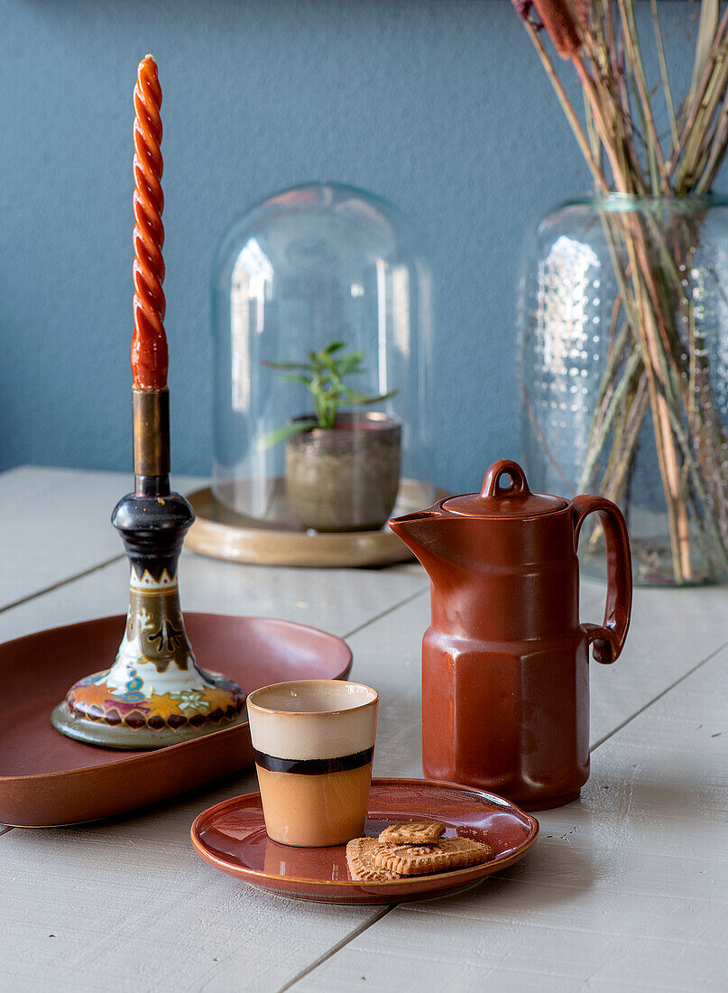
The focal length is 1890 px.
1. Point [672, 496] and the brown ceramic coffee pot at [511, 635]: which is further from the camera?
Point [672, 496].
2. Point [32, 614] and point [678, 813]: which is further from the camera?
Point [32, 614].
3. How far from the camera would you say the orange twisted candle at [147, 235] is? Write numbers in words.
One thousand ninety-six millimetres.
